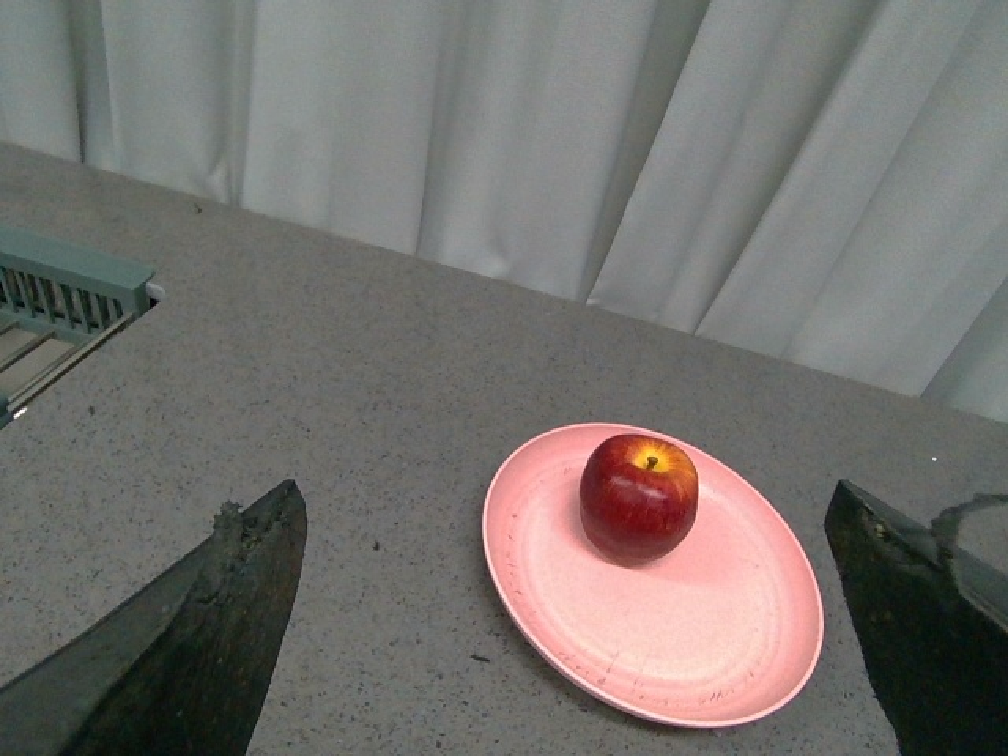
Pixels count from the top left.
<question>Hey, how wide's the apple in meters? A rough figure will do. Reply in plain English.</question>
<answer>Roughly 0.07 m.</answer>
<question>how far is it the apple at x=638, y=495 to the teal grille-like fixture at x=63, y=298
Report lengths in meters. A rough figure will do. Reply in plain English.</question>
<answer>Roughly 0.55 m in a straight line.</answer>
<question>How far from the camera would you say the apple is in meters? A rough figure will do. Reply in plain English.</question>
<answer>0.38 m, roughly.</answer>
